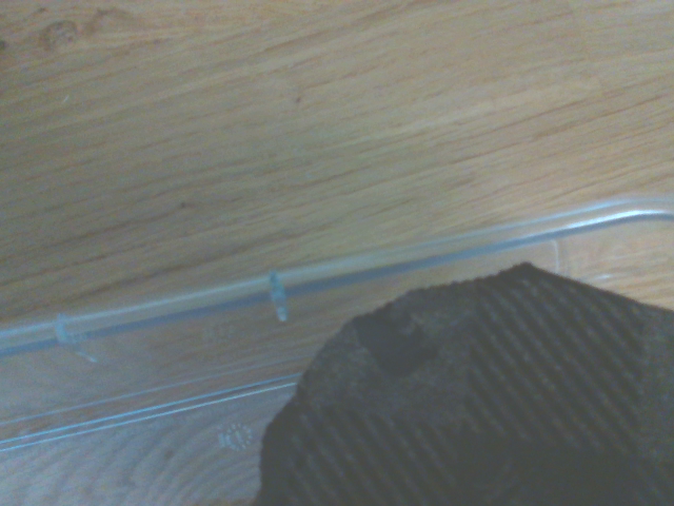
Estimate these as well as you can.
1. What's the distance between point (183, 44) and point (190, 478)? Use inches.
4.1
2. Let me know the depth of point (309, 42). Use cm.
15.9
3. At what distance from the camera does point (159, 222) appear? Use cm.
15.4
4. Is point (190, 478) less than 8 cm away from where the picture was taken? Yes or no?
no
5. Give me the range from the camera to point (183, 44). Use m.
0.157
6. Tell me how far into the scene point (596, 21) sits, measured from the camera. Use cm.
16.3
